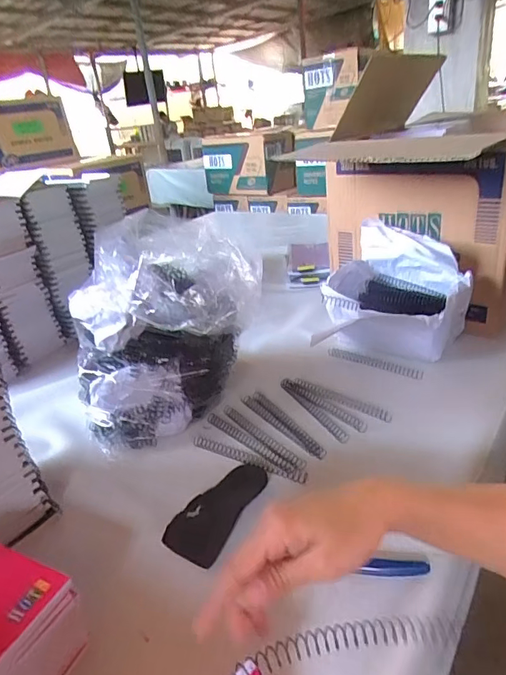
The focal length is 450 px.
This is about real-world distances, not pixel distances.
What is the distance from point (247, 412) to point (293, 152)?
66.89 inches

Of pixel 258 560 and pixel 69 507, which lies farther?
pixel 69 507

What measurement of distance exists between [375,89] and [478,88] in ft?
4.081

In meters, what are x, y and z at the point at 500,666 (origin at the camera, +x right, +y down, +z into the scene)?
(0.549, 0.731, 1.008)

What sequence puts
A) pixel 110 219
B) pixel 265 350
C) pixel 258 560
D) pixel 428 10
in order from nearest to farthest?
1. pixel 258 560
2. pixel 265 350
3. pixel 110 219
4. pixel 428 10

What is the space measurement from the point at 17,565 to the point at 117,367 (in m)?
0.239

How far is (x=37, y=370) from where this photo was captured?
2.656 ft

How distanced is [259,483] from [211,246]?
288mm

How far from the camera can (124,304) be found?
49.6 cm

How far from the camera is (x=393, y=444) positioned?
20.20 inches

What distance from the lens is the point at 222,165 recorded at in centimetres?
216.7

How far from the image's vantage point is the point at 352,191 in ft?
2.395

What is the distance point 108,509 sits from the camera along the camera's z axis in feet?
1.566

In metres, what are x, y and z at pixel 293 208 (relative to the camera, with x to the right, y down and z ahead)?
(0.194, -0.612, 2.156)

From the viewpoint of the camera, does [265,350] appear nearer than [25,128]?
Yes

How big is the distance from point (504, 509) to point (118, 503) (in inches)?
14.28

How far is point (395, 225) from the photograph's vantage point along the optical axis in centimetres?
70.5

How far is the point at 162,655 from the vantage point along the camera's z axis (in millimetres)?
343

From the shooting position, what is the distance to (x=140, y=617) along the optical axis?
1.220 ft

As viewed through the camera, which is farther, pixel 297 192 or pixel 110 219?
pixel 297 192

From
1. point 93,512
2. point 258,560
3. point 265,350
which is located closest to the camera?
point 258,560

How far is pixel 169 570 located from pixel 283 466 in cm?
16.0

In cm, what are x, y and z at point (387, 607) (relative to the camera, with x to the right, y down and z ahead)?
(10.8, 21.7, 36.5)
